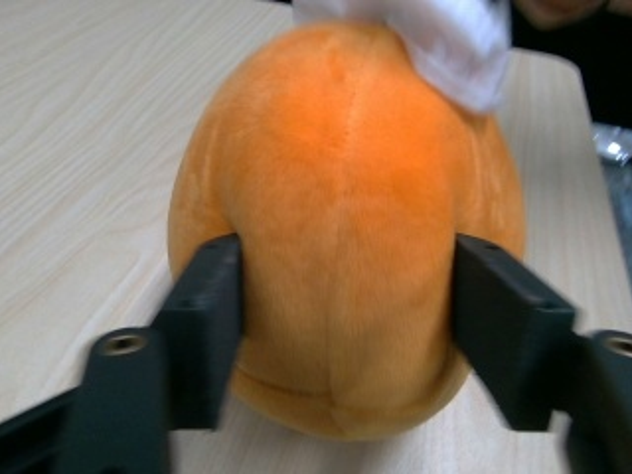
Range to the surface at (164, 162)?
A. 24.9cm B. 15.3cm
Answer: A
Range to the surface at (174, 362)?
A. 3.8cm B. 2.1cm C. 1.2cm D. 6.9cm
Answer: D
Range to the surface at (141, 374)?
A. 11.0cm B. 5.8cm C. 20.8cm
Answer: B
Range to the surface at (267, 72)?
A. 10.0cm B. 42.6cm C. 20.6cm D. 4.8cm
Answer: A
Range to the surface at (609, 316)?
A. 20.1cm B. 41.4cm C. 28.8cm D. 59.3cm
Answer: A
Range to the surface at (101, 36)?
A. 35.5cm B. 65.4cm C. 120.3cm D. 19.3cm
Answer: A
